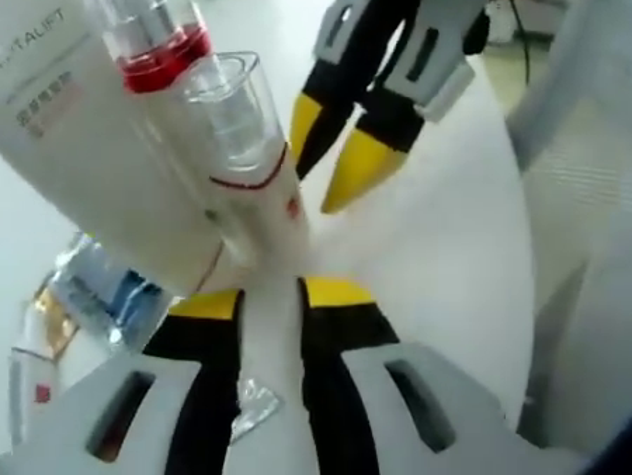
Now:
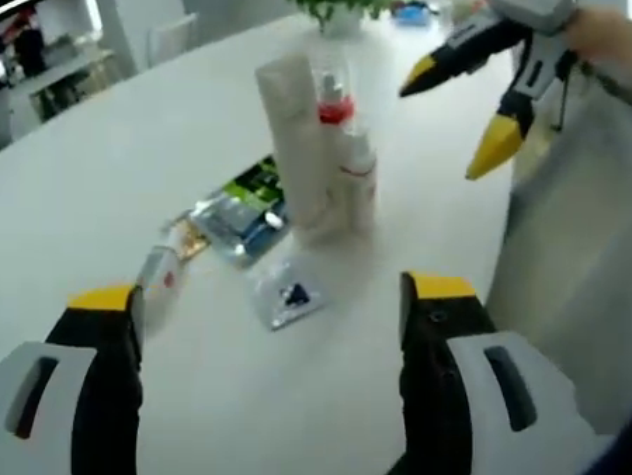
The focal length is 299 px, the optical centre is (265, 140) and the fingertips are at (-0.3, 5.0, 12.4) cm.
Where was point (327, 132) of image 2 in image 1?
[155, 114]
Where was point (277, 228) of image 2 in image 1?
[157, 287]
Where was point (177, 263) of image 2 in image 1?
[47, 364]
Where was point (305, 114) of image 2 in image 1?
[72, 85]
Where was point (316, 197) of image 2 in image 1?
[188, 229]
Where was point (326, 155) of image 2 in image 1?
[171, 158]
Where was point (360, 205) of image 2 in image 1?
[275, 232]
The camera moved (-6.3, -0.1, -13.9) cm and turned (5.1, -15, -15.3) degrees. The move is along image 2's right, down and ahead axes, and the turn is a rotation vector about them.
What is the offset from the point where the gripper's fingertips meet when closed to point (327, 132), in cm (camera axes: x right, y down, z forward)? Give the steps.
In image 1: (155, 114)
Lens distortion: small
Corrected for the turn = (155, 114) rotated by (-5.1, 15, 15.3) degrees = (244, 125)
Parallax in x = 244 - 327 = -83 px
Pixels from centre = 244 - 265 = -21 px
Depth = (focal length * move right - pixels from centre * move ahead) / parallax = (299 * (-6.3) - (-21) * (-13.9)) / (-83) = (-1883.7 - 291.9) / (-83) = -2175.6 / (-83) = 26.2 cm
Right of the camera ≈ 5.6 cm
Down from the camera ≈ -0.7 cm
From the fingertips = (right, down, depth) - fingertips = (5.6, -0.7, 26.2) - (-0.3, 5.0, 12.4) = (5.9, -5.7, 13.8) cm
Between the fingers? no
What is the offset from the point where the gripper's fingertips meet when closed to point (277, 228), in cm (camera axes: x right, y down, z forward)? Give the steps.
In image 1: (157, 287)
Lens distortion: too large to triangulate
Depth by eye ≈ 31.7 cm
Right of the camera ≈ 1.3 cm
Down from the camera ≈ 9.5 cm
From the fingertips = (right, down, depth) - fingertips = (1.3, 9.5, 31.7) - (-0.3, 5.0, 12.4) = (1.6, 4.5, 19.3) cm
Between the fingers? no
